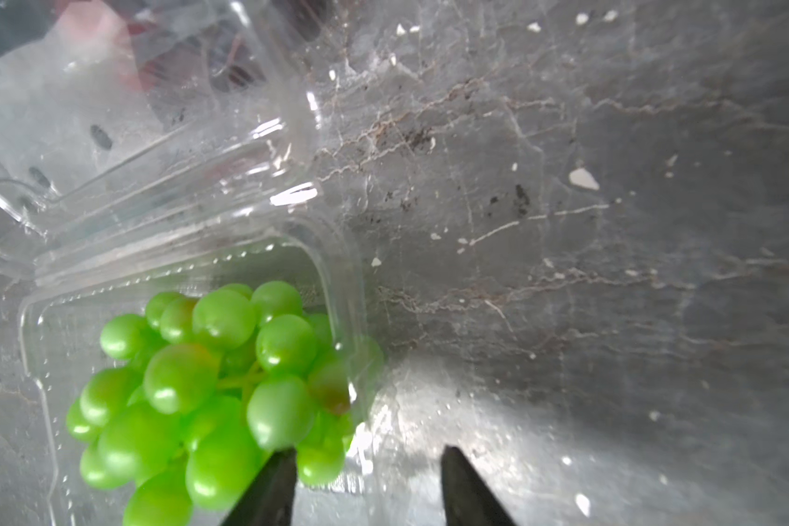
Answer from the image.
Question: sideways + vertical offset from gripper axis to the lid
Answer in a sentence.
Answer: Translate 14.8 cm to the left and 8.7 cm up.

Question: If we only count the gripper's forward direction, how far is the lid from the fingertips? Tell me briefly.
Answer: About 14.4 cm along the axis.

